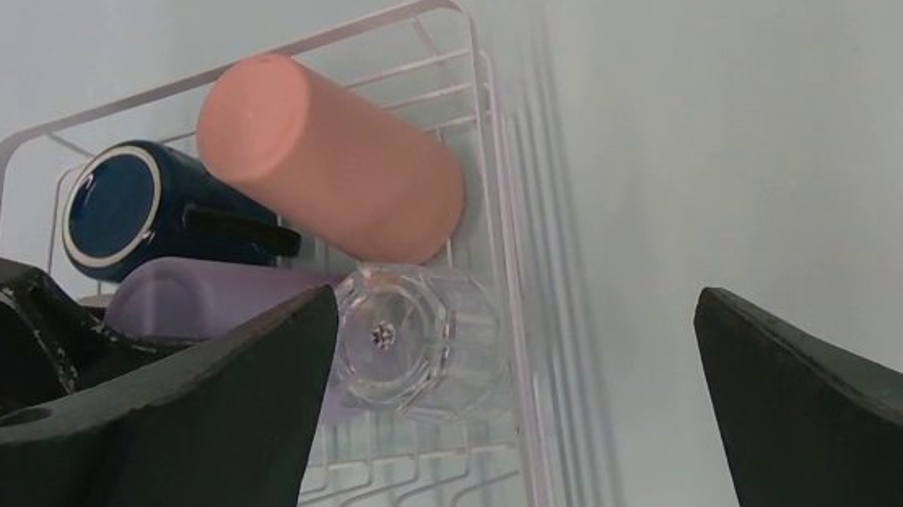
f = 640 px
Is the left half of the image free of the dark blue mug near column 145, row 202?
A) no B) yes
Answer: A) no
Pushing the dark blue mug near column 145, row 202 leftward: does that bring it nearer the image centre?
A) no B) yes
Answer: A) no
